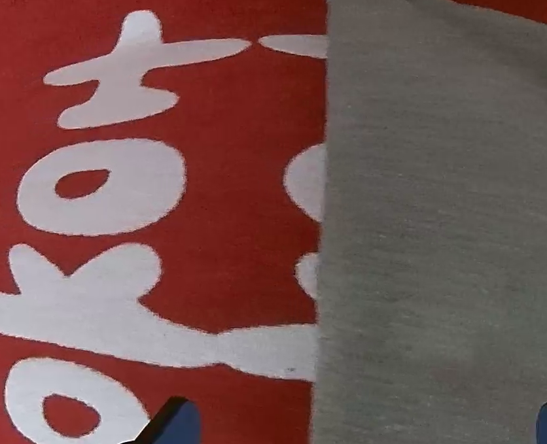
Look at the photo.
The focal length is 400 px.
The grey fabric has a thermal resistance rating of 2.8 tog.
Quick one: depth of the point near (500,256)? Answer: 144 mm
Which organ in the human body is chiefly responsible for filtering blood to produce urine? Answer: The kidney
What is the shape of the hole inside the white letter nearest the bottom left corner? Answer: The hole is roughly oval.
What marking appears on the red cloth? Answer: Large white lettering
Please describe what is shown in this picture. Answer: A plain grey piece of fabric lies over part of a red cloth printed with large white lettering, with parts of a dark blue gripper visible near the bottom edge.
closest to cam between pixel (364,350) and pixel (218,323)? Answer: pixel (364,350)
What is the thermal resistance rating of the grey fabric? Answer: The grey fabric is rated at 2.8 tog.
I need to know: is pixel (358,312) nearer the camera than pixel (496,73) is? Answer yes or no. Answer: yes
